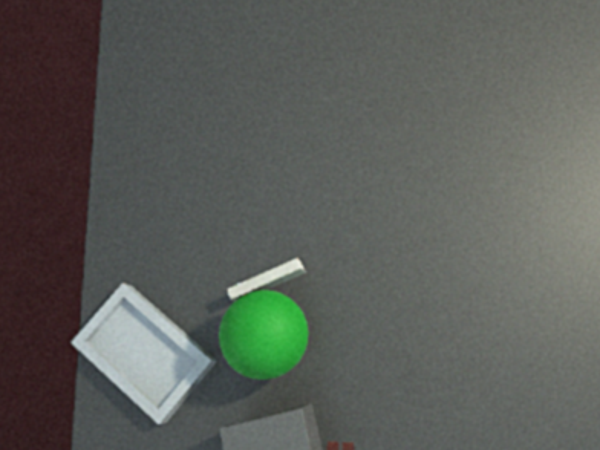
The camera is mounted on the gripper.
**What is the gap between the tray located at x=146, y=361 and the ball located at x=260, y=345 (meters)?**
0.019

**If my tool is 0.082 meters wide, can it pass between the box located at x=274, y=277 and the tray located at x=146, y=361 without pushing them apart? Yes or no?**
no

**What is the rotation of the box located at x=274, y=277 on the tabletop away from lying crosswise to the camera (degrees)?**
23

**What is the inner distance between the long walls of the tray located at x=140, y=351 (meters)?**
0.046

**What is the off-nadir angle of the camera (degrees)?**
17

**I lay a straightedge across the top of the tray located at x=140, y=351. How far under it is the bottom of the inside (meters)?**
0.008

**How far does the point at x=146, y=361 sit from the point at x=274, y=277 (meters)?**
0.125

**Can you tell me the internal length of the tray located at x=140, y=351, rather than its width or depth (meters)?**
0.084

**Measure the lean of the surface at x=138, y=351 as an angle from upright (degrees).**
90

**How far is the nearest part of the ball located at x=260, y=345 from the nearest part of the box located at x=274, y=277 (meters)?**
0.006

